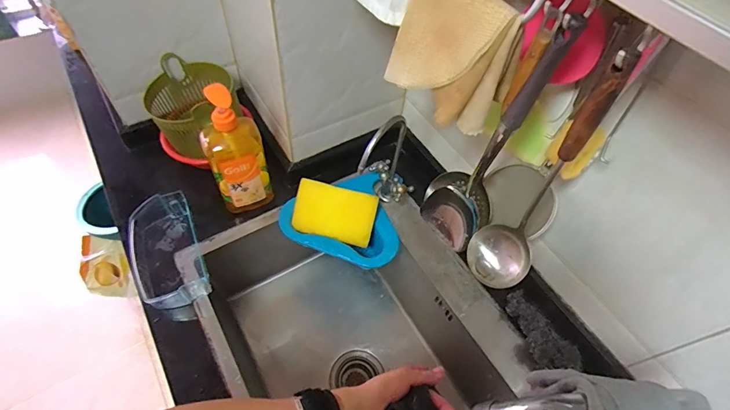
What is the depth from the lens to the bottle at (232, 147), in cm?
69.0
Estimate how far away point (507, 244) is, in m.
0.419
